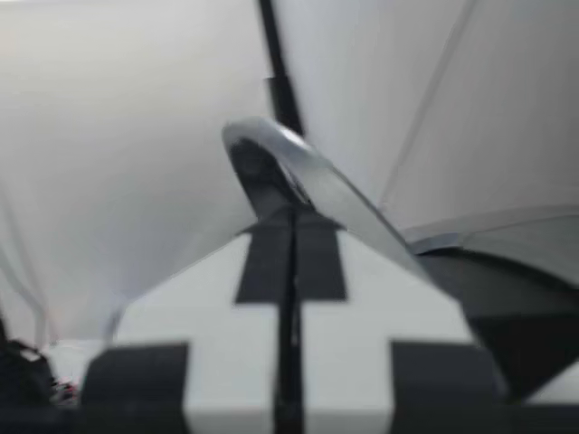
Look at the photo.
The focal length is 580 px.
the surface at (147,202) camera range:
82.8 centimetres
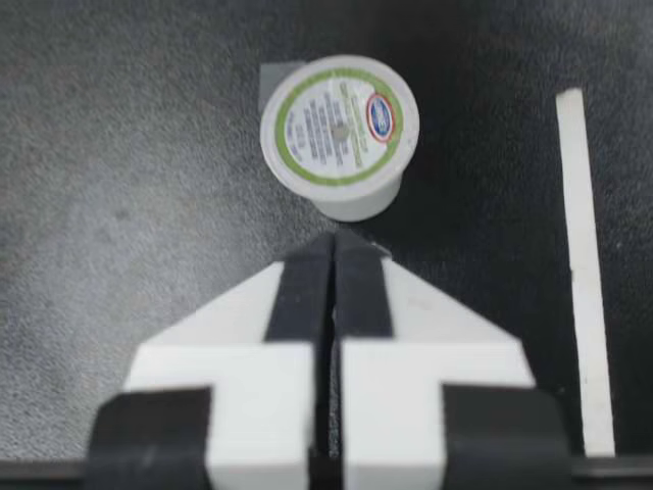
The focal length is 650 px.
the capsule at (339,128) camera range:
21.0 centimetres
